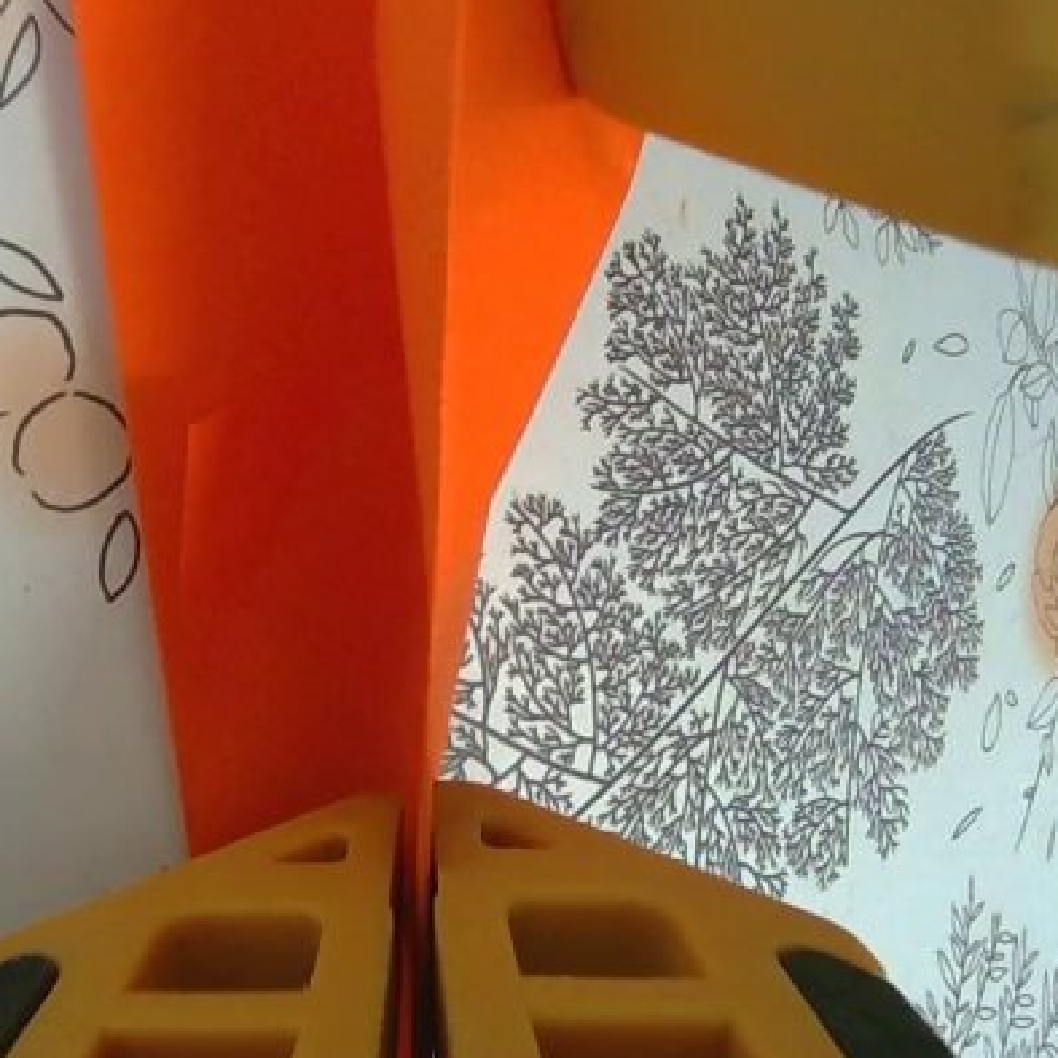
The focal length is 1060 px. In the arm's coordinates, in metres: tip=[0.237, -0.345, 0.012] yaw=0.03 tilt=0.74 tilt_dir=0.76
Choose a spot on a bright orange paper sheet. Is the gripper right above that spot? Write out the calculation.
Bright orange paper sheet: at (361, 189)
Spot straight below the gripper: (385, 824)
Error right in the image ~ -0.007 m
Error up in the image ~ 0.055 m
Image right, in the arm's axes = (cos(yaw), sin(yaw)) = (cos(0.03), sin(0.03)) = (1.000, 0.030)
Image up, in the arm's axes = (-sin(yaw), cos(yaw)) = (-0.030, 1.000)
Move = error right * image right + error up * image up = -0.007 * (1.000, 0.030) + 0.055 * (-0.030, 1.000) = (-0.009, 0.055) m
Goal = tip + move = (0.237, -0.345) + (-0.009, 0.055) = (0.228, -0.290) m
Distance to move = sqrt((-0.009)**2 + 0.055**2) = 0.056 m
Lined up (within 0.02 m)? 0.056 >= 0.02, so no
